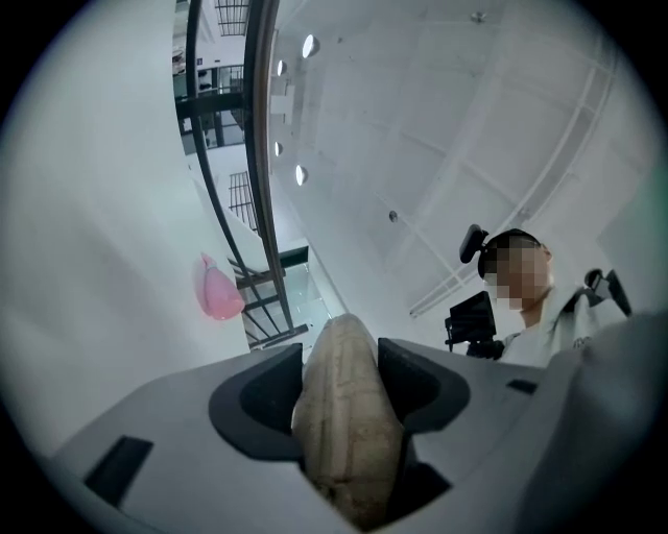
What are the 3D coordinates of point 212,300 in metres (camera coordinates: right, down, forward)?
(-0.290, 0.082, 0.307)

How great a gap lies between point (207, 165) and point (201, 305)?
1.733 ft

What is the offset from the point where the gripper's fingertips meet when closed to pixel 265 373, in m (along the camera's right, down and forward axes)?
(-0.038, -0.009, -0.055)

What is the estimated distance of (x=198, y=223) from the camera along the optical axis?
399 millimetres

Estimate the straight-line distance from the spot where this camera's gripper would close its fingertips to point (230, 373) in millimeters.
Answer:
81

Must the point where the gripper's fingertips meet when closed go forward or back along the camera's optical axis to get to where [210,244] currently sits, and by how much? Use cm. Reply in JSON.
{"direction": "forward", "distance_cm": 36.7}

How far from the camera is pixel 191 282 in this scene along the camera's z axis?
28.4cm

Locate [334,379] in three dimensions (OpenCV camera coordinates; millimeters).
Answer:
(-1, 58, 70)

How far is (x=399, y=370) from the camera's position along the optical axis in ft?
0.214

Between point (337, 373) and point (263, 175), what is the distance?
2.324 feet

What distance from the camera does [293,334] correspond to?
2.549 metres

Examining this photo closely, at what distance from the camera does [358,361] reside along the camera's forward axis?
79mm

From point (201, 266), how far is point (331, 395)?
0.482 metres

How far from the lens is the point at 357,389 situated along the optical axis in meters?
0.065

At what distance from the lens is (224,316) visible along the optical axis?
0.318 metres

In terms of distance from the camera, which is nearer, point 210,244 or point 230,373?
point 230,373

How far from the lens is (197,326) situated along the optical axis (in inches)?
9.97

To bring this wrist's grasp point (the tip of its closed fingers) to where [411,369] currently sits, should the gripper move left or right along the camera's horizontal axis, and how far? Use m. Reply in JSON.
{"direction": "right", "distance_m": 0.024}

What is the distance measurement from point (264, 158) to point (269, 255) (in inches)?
22.60

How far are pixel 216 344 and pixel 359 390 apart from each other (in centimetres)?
41.5

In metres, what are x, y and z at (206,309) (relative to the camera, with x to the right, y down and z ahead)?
(-0.322, 0.107, 0.315)

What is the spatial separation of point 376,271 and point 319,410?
11.330 feet

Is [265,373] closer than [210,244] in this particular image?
Yes

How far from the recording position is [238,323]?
0.559 metres
